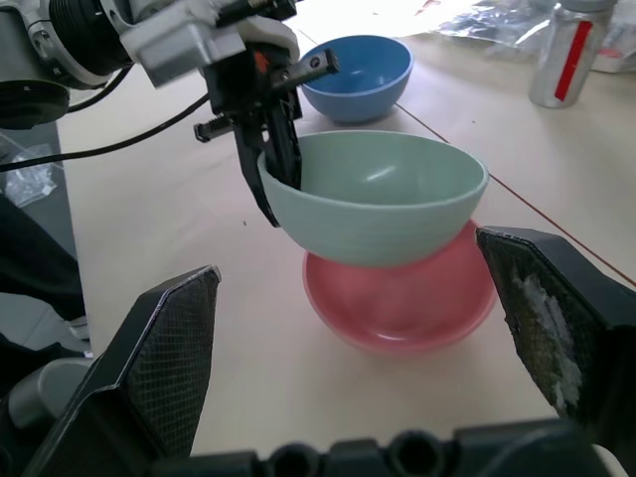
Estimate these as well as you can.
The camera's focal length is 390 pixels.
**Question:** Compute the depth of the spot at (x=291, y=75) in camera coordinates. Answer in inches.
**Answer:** 9 inches

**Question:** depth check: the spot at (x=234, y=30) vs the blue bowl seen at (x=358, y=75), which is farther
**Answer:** the blue bowl seen at (x=358, y=75)

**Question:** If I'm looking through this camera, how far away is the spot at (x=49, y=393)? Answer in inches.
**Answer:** 15 inches

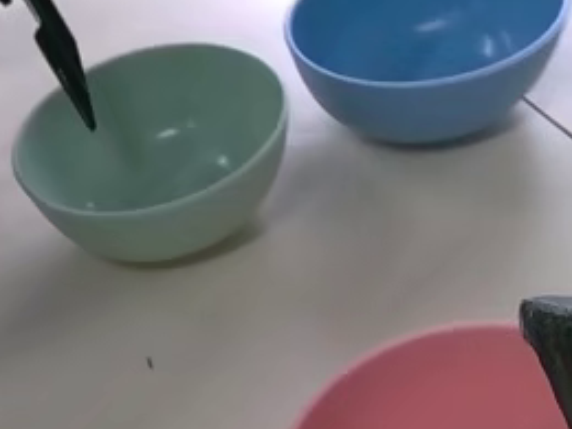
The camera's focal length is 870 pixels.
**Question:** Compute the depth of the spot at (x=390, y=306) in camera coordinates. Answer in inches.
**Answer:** 14 inches

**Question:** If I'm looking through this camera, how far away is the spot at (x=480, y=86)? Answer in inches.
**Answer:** 16 inches

